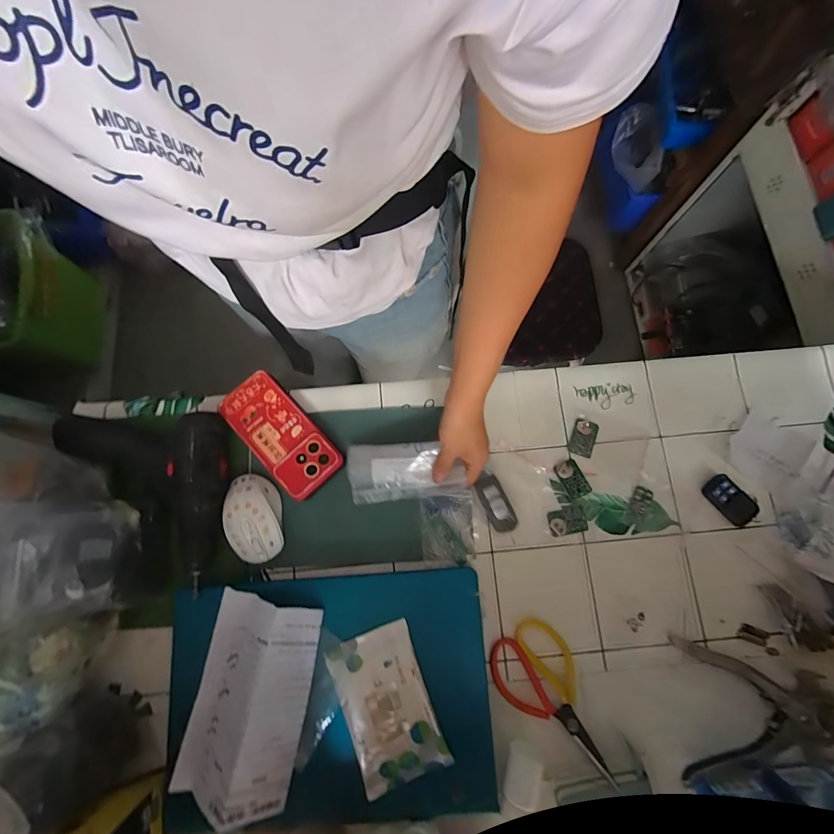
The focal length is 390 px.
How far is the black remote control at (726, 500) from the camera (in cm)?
46.8
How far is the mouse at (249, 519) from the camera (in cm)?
45.6
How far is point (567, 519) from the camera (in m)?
0.470
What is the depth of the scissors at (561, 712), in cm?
42.8
